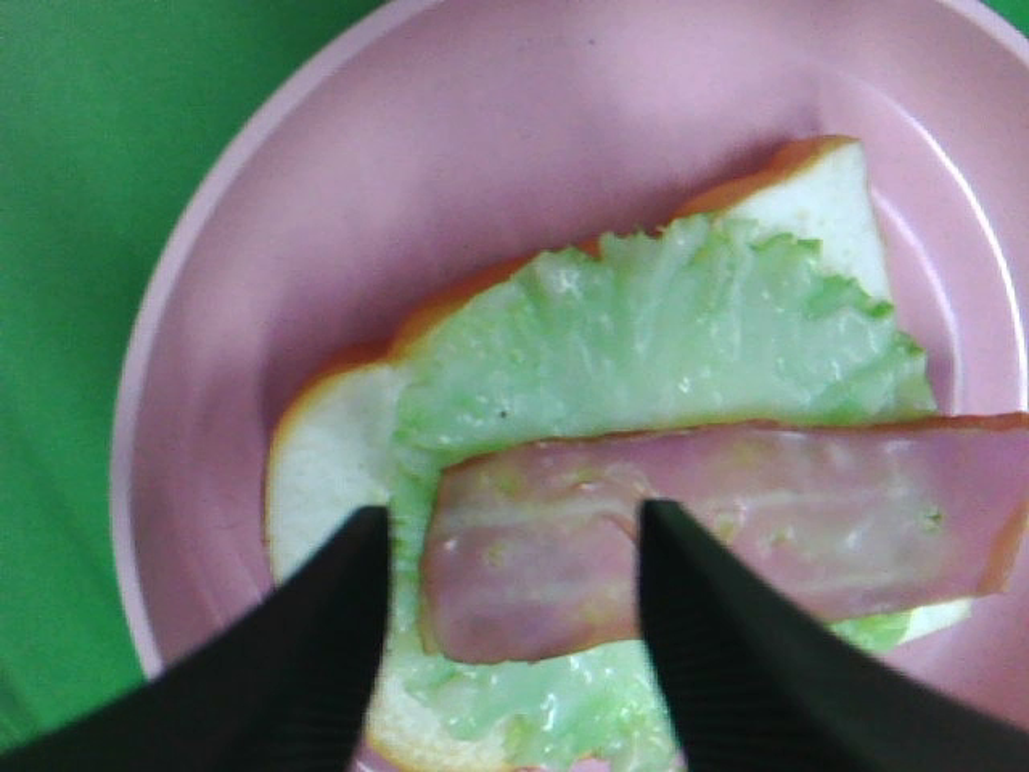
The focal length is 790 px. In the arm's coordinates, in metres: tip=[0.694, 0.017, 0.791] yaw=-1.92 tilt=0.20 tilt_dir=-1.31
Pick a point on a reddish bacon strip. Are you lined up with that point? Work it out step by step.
Reddish bacon strip: pixel (902, 515)
Going straight down, the gripper lands at: (488, 498)
Error right in the picture: about 0.082 m
Error up in the picture: about -0.009 m
Picture right, in the arm's axes = (cos(yaw), sin(yaw)) = (cos(-1.92), sin(-1.92)) = (-0.342, -0.940)
Picture up, in the arm's axes = (-sin(yaw), cos(yaw)) = (0.940, -0.342)
Move = error right * picture right + error up * picture up = 0.082 * (-0.342, -0.940) + (-0.009) * (0.940, -0.342) = (-0.037, -0.074) m
Target = tip + move = (0.694, 0.017) + (-0.037, -0.074) = (0.657, -0.057) m
Length of the move = sqrt((-0.037)^2 + (-0.074)^2) = 0.083 m
Lined up (within 0.02 m)? 0.083 >= 0.02, so no
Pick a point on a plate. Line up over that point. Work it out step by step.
Plate: pixel (459, 135)
Going straight down, the gripper lands at: (488, 498)
Error right in the picture: about -0.003 m
Error up in the picture: about 0.063 m
Picture right, in the arm's axes = (cos(yaw), sin(yaw)) = (cos(-1.92), sin(-1.92)) = (-0.342, -0.940)
Picture up, in the arm's axes = (-sin(yaw), cos(yaw)) = (0.940, -0.342)
Move = error right * picture right + error up * picture up = -0.003 * (-0.342, -0.940) + 0.063 * (0.940, -0.342) = (0.060, -0.019) m
Target = tip + move = (0.694, 0.017) + (0.060, -0.019) = (0.754, -0.002) m
Length of the move = sqrt(0.060^2 + (-0.019)^2) = 0.063 m
Already lined up (within 0.02 m)? 0.063 >= 0.02, so no
